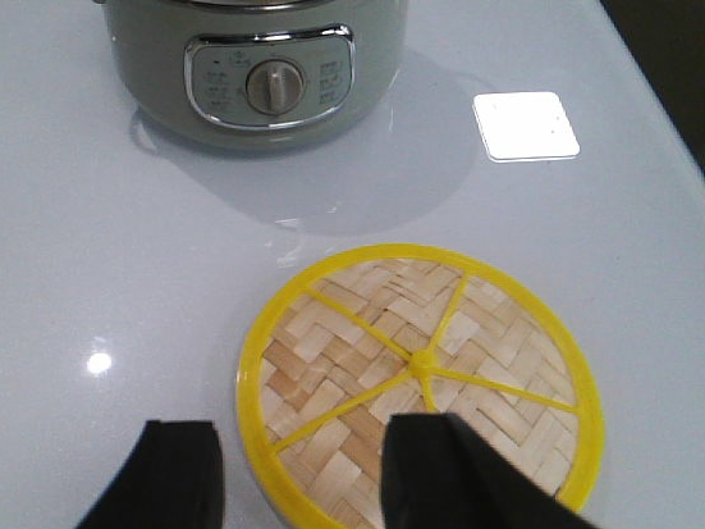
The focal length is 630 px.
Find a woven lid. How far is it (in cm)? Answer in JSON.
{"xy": [385, 332], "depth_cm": 39.1}
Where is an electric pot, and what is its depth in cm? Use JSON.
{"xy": [234, 73], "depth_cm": 43.6}
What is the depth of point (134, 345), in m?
0.43
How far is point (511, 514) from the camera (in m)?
0.08
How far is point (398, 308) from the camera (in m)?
0.41
